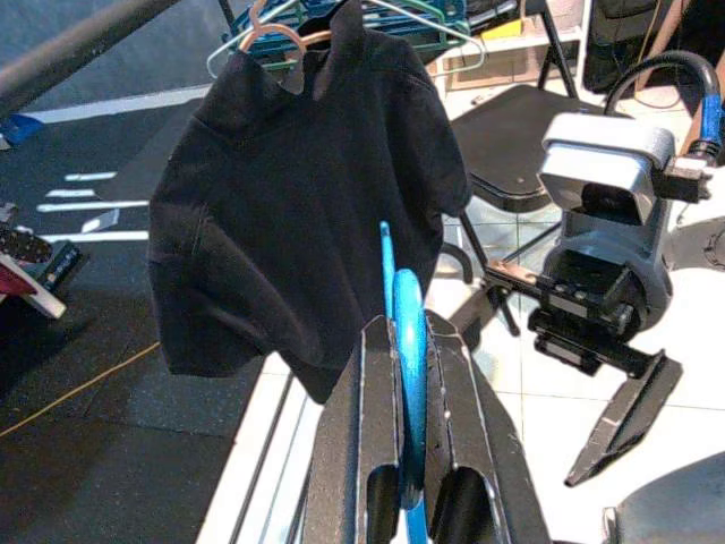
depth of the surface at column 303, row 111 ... 48 centimetres
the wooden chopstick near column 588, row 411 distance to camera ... not in the image
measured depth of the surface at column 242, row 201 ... 48 centimetres
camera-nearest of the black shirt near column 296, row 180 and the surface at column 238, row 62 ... the surface at column 238, row 62
